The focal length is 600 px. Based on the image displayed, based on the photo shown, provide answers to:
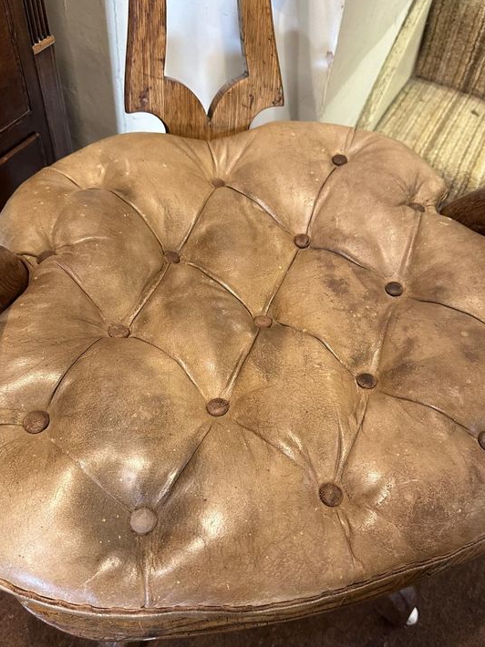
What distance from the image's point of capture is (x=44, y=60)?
902 millimetres

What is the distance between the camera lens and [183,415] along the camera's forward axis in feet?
1.88

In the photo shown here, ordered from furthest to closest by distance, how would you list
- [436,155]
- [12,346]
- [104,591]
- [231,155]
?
[436,155], [231,155], [12,346], [104,591]

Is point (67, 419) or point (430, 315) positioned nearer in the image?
point (67, 419)

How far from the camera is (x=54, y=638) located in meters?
0.88

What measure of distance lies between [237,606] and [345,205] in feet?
1.57

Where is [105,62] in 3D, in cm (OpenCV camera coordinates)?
(-24, -46, 110)

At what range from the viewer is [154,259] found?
0.70 meters

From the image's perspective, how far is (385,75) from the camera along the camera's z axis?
3.59 ft

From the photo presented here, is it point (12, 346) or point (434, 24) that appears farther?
point (434, 24)

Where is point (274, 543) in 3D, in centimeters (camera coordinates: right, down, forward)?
(3, 19, 51)

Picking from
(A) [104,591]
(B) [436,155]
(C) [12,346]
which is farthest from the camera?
(B) [436,155]

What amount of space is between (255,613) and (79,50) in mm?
994

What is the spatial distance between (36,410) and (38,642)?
0.51 m

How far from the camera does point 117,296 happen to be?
26.0 inches

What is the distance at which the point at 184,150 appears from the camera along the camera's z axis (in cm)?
79

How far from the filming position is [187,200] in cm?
75

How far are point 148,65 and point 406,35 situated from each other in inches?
22.4

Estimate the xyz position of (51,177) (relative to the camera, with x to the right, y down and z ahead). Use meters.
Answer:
(-0.22, -0.17, 0.73)

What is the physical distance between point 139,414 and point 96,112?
0.84m

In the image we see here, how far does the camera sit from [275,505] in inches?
20.8

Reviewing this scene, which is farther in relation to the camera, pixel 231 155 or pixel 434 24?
pixel 434 24

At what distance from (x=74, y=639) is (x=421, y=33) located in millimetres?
1255
